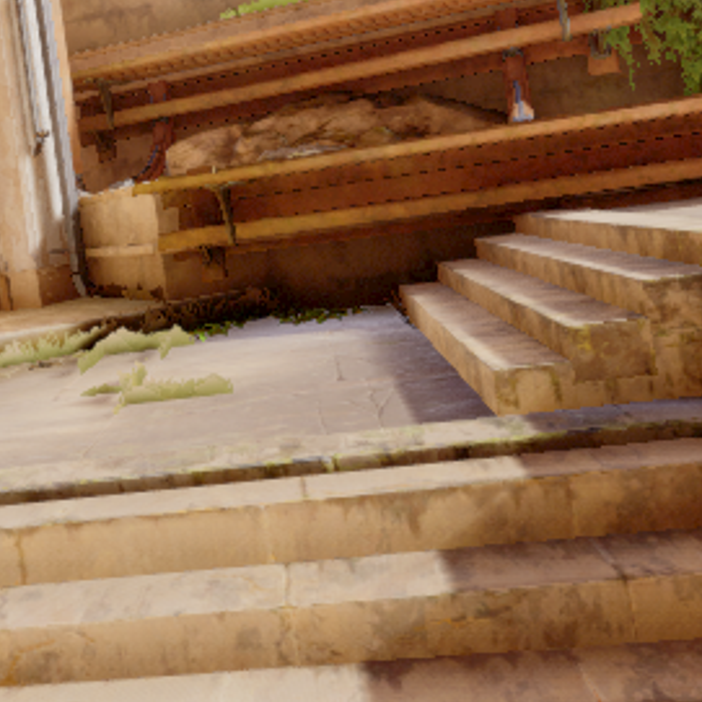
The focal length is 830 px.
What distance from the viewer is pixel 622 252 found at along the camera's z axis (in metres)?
4.40

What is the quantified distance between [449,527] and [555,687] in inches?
22.3

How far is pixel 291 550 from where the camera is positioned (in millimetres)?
3017

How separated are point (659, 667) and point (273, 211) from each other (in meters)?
4.73

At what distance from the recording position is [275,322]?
658 cm

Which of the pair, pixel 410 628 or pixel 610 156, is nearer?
pixel 410 628

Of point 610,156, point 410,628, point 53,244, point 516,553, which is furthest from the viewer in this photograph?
point 53,244

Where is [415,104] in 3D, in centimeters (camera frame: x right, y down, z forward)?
(67, -259, 863)

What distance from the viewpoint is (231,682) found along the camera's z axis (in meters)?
2.70

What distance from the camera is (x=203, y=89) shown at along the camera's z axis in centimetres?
944

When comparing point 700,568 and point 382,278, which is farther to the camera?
point 382,278

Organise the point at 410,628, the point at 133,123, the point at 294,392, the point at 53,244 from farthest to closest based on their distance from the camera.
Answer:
1. the point at 133,123
2. the point at 53,244
3. the point at 294,392
4. the point at 410,628

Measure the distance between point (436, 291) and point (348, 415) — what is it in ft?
7.52

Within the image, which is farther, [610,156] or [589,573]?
[610,156]

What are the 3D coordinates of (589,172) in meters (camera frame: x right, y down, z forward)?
(1.68, -1.34, 6.31)

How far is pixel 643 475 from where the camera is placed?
3037mm

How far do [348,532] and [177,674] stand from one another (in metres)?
0.70

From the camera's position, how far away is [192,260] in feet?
22.8

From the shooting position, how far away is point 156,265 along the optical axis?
7.09 metres

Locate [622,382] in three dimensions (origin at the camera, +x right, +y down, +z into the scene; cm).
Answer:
(100, 7, 353)

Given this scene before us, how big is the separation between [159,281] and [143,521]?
4.41 metres

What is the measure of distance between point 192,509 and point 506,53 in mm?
7027

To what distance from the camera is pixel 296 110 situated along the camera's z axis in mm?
8798
